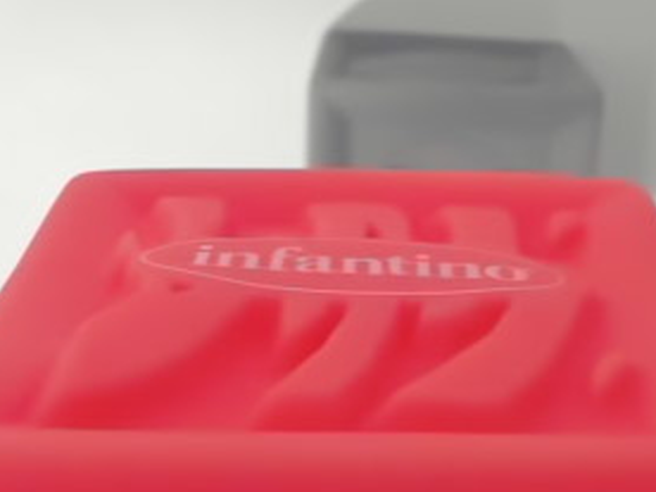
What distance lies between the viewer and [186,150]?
0.28 metres

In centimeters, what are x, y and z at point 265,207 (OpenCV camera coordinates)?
(-0.5, -0.3, 10.5)

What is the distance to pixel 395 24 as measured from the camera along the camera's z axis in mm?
266

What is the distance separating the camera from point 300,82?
27.2 centimetres

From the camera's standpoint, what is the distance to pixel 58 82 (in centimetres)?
27.4

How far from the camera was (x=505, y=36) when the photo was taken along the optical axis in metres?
0.27

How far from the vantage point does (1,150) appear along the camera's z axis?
281 mm

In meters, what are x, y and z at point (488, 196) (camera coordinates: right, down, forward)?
(0.014, -0.004, 0.107)

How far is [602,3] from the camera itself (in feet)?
0.86

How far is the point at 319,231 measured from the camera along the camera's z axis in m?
0.10

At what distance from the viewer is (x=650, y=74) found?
26.7cm

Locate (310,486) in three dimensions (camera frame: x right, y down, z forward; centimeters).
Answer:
(-0.1, 1.4, 7.1)
